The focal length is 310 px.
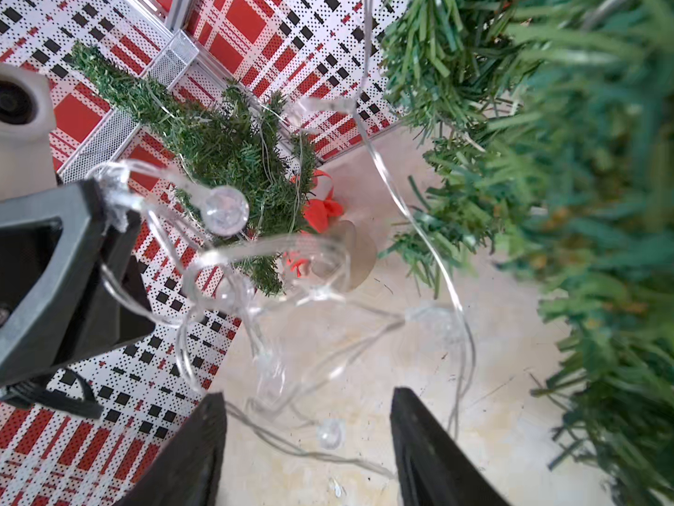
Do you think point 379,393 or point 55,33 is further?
point 55,33

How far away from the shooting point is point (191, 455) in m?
0.069

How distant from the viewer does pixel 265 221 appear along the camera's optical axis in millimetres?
341

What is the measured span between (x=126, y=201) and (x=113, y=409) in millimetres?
676

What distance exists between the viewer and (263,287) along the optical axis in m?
0.360

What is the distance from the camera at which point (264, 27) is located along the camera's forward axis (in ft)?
1.970

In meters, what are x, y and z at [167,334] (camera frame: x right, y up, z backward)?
(-0.367, -0.163, -0.642)

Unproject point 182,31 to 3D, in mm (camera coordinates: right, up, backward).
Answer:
(-342, 456, -636)

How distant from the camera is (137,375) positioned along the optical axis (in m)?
0.602

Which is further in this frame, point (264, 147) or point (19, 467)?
point (19, 467)

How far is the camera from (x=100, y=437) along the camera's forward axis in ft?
1.832

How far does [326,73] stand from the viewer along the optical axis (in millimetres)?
655

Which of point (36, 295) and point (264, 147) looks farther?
point (264, 147)

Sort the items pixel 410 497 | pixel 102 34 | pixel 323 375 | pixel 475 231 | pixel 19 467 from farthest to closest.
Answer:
pixel 102 34
pixel 19 467
pixel 323 375
pixel 475 231
pixel 410 497

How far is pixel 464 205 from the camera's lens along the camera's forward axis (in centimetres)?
11.6

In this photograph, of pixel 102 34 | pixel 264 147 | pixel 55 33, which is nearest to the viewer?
pixel 264 147

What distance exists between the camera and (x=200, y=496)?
7.8 centimetres

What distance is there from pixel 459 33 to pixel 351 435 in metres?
0.350

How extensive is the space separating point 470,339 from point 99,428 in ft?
2.198

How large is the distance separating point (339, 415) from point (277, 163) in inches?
11.18

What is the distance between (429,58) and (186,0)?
678 mm

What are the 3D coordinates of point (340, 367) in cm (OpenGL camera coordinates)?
(0.2, -13.6, -40.7)

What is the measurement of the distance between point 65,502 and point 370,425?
60.3 cm
